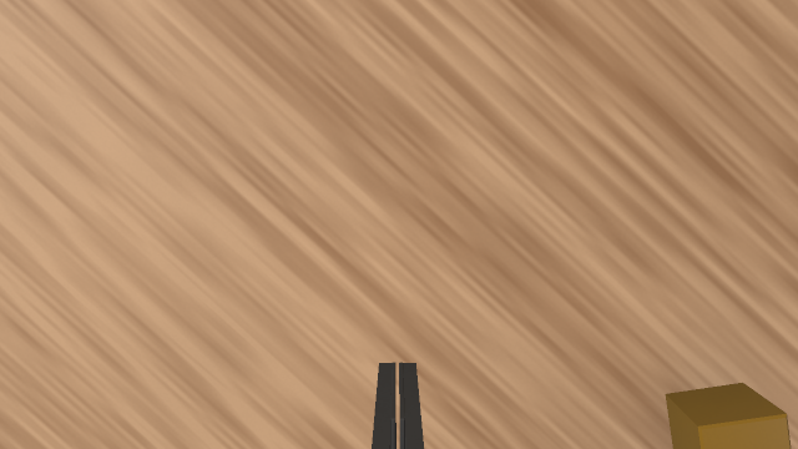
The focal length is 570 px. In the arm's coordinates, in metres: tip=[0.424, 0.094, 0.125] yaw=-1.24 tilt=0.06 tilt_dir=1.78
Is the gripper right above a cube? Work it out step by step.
Cube: pixel (726, 419)
Spot straight below the gripper: (406, 342)
Error right in the image: about 0.087 m
Error up in the image: about -0.013 m
Image right, in the arm's axes = (cos(yaw), sin(yaw)) = (cos(-1.24), sin(-1.24)) = (0.325, -0.946)
Image up, in the arm's axes = (-sin(yaw), cos(yaw)) = (0.946, 0.325)
Move = error right * image right + error up * image up = 0.087 * (0.325, -0.946) + (-0.013) * (0.946, 0.325) = (0.016, -0.087) m
Goal = tip + move = (0.424, 0.094) + (0.016, -0.087) = (0.440, 0.007) m
Length of the move = sqrt(0.016^2 + (-0.087)^2) = 0.088 m
Lined up (within 0.02 m)? 0.088 >= 0.02, so no
